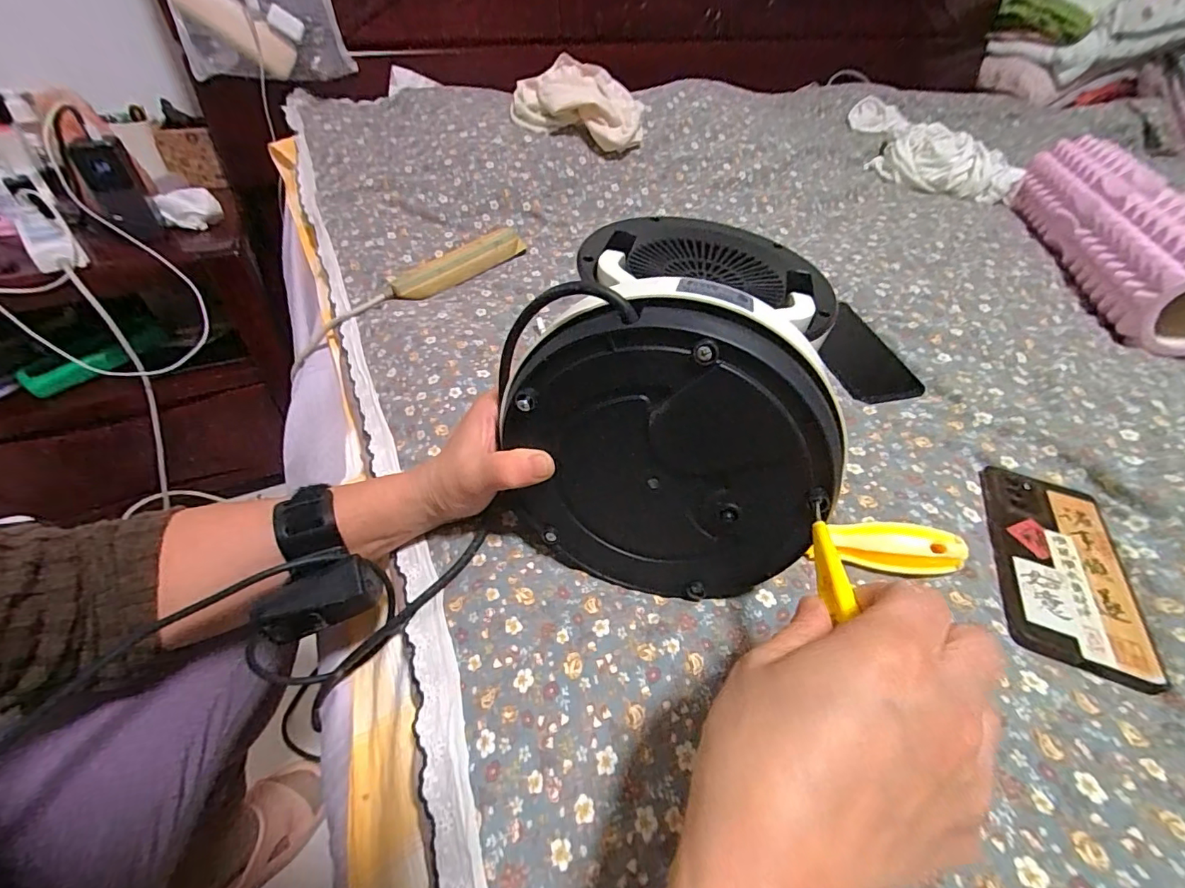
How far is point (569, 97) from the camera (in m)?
0.733
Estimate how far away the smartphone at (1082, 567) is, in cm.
34.0
